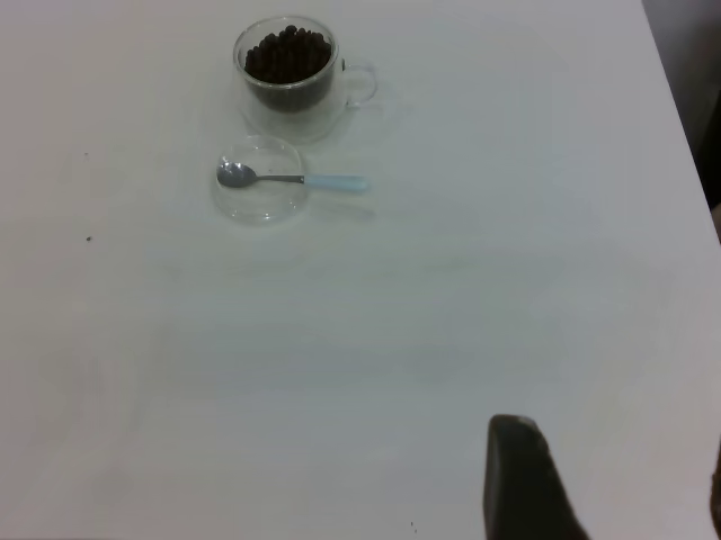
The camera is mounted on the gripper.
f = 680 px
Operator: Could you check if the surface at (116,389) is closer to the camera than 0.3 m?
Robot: no
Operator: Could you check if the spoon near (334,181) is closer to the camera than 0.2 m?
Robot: no
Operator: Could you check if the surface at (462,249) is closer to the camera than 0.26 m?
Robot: no
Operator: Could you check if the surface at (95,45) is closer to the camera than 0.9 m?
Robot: yes
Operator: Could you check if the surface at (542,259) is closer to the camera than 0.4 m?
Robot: no
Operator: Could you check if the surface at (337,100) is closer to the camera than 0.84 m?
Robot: yes
